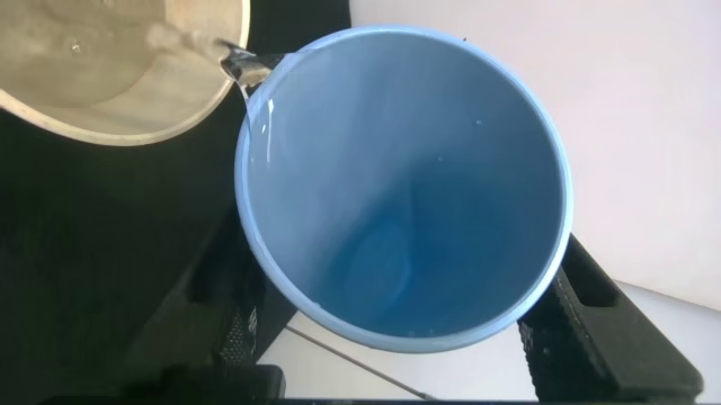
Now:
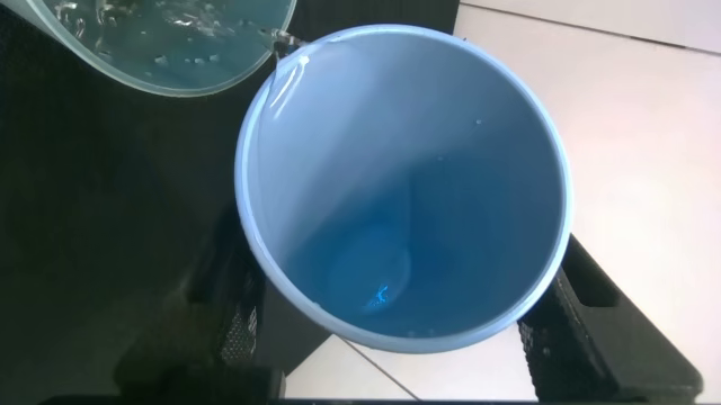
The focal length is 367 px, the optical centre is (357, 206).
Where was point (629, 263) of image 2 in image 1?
[666, 125]
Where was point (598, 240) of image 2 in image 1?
[615, 103]
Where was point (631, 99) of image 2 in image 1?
out of view
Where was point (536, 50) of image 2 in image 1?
out of view
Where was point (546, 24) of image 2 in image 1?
out of view
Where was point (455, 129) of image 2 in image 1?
moved
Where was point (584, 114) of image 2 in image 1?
out of view
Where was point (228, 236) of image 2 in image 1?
on the gripper
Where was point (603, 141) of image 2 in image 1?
out of view
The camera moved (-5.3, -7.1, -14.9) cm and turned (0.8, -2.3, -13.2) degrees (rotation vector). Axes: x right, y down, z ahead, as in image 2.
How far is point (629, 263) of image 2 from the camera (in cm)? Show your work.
In image 1: (666, 125)
Lens distortion: small
With the camera's turn undone = (666, 125) rotated by (-0.8, 2.3, 13.2) degrees = (702, 204)
Disparity in x = 702 - 629 = 73 px
Pixels from centre = 702 - 357 = 345 px
Depth = (focal length × move right - pixels from centre × move ahead) / disparity = (367 × (-5.3) - 345 × (-14.9)) / 73 = (-1945.1 - (-5140.5)) / 73 = 3195.4 / 73 = 43.8 cm
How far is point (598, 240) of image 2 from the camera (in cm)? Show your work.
In image 1: (615, 103)
Lens distortion: small
With the camera's turn undone = (615, 103) rotated by (-0.8, 2.3, 13.2) degrees = (654, 170)
Disparity in y = 170 - 240 = -70 px
Pixels from centre = 170 - 206 = -36 px
Depth = (focal length × move down - pixels from centre × move ahead) / disparity = (367 × (-7.1) - (-36) × (-14.9)) / (-70) = (-2605.7 - 536.4) / (-70) = -3142.1 / (-70) = 44.9 cm
